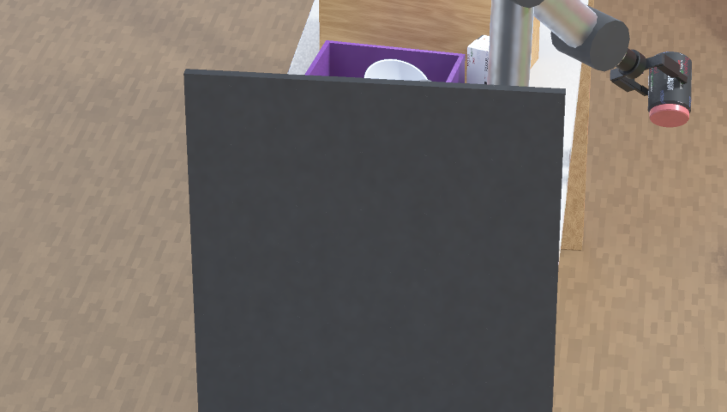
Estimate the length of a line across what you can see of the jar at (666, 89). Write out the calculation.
Physical span ≈ 8.5 cm
Endpoints: (648, 89), (691, 89)
Apparent span = 691 - 648 = 43 px
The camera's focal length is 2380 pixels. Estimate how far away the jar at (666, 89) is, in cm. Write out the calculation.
Depth = focal length * physical span / apparent span = 2380 * 8.5 / 43 = 470.5 cm
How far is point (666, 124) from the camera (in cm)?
479.5
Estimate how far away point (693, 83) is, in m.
7.199
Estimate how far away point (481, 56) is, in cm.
489.9
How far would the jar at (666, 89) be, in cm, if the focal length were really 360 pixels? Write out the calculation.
Depth = focal length * physical span / apparent span = 360 * 8.5 / 43 = 71.2 cm
